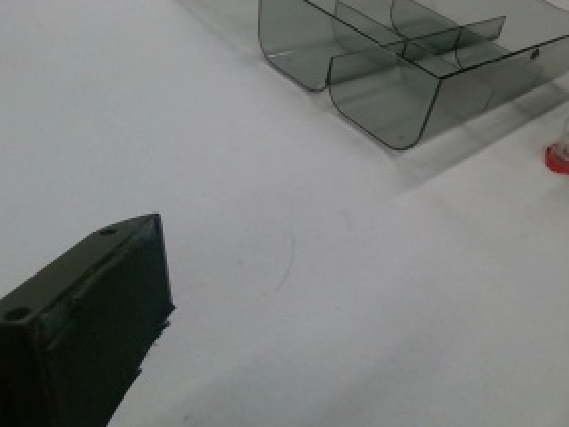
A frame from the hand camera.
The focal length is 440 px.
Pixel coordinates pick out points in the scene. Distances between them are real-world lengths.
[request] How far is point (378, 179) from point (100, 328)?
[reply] 15.1 centimetres
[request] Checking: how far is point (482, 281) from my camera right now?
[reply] 16.1 centimetres
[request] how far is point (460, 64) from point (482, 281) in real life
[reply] 18.8 centimetres
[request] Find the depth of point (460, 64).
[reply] 29.1 centimetres
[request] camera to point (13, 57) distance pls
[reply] 23.5 centimetres
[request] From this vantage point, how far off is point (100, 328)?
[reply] 6.9 centimetres
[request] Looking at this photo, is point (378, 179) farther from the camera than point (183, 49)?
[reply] nope
